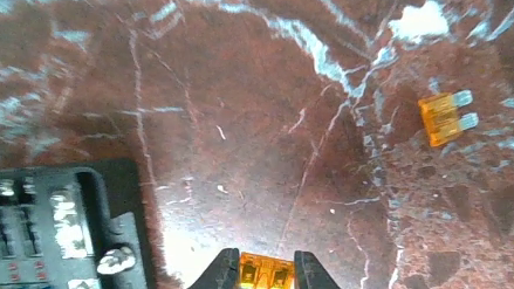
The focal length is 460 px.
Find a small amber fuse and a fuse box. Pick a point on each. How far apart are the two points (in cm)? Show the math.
Small amber fuse: pixel (439, 112), depth ≈ 17.6 cm
Fuse box: pixel (52, 243), depth ≈ 18.6 cm
Offset in the image plane ≈ 16.2 cm
Depth offset = 18.6 - 17.6 = 1.0 cm
Distance = √(offset in the image plane² + depth offset²) = √(16.2² + 1.0²) = 16.2 cm
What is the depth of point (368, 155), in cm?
18.6
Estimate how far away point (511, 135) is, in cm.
17.8
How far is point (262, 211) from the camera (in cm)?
19.7
